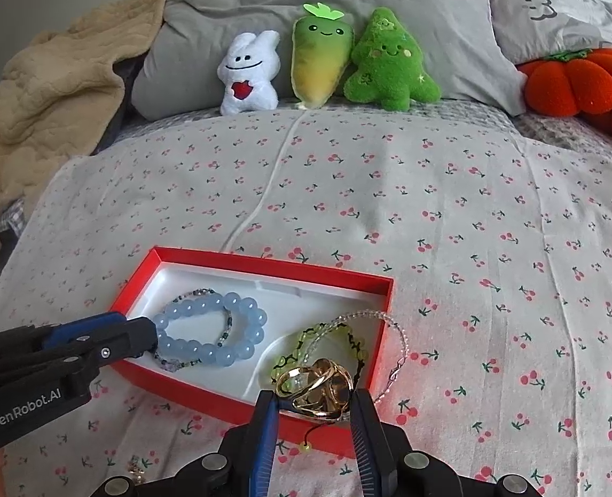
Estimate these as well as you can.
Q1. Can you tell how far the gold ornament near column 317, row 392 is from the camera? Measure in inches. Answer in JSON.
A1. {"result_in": 5}

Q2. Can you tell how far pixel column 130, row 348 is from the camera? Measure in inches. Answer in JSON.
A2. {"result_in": 6}

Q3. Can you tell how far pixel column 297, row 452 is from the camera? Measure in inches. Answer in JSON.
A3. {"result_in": 7}

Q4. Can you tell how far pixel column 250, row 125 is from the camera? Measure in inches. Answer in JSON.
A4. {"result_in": 18}

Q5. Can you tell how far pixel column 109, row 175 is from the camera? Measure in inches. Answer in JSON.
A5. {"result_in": 20}

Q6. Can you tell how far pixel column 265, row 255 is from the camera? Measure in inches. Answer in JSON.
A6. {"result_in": 11}

